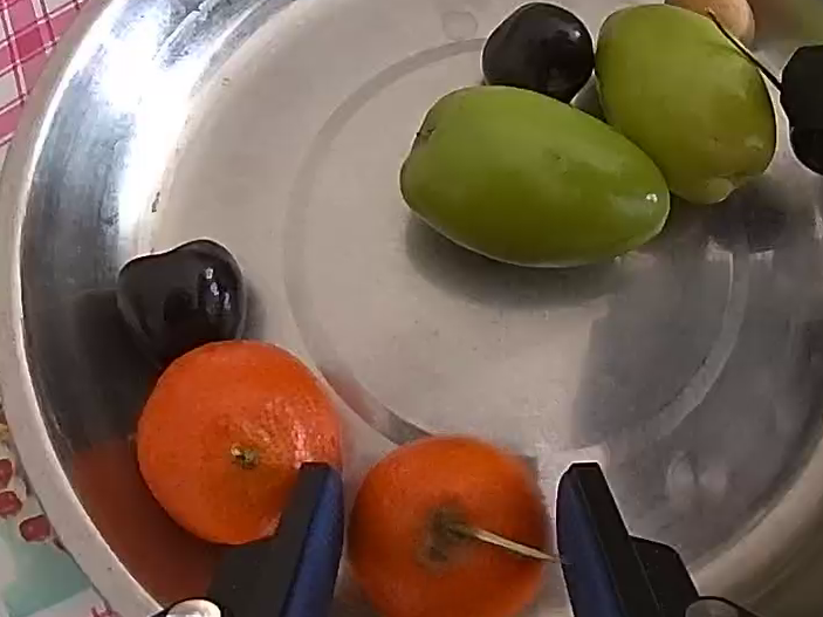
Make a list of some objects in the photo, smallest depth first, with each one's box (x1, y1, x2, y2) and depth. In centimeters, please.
- green jujube fruit: [400, 85, 670, 267], 14.0 cm
- green jujube fruit: [596, 4, 776, 204], 14.9 cm

